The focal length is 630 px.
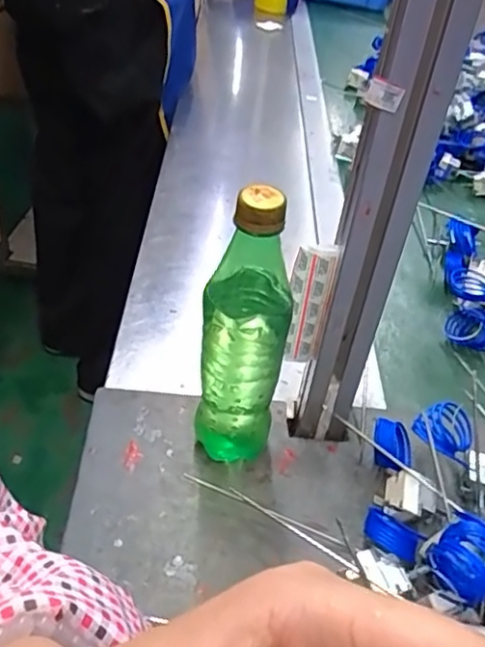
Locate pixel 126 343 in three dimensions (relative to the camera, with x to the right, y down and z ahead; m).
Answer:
(-0.115, 0.020, 0.629)

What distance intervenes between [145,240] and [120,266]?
47.1 centimetres

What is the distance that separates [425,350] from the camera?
0.714 m

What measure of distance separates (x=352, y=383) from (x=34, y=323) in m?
1.261

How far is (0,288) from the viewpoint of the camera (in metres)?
1.696

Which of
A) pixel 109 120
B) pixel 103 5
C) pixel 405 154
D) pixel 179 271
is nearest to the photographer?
pixel 405 154

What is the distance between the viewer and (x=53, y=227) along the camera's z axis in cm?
134.5

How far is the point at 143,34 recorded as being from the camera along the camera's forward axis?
97.3cm

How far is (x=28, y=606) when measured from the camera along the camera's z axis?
22.4 cm

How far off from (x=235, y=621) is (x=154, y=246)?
0.655 m

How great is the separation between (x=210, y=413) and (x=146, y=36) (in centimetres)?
71.6

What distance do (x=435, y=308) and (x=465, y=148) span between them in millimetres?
359

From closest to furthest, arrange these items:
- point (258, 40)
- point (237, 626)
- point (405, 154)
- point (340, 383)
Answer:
point (237, 626) → point (405, 154) → point (340, 383) → point (258, 40)

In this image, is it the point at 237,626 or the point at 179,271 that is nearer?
the point at 237,626

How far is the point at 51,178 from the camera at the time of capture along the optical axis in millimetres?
1254

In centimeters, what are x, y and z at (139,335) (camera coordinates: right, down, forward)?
(-10.4, 1.2, 64.0)

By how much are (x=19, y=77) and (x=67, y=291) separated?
452mm

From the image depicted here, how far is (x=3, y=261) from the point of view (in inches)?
66.94

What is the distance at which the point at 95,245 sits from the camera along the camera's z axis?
4.070ft

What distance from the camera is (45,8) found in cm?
97.3

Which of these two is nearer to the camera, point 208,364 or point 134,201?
point 208,364

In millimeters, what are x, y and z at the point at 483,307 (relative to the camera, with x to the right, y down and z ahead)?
(270, -18, 704)
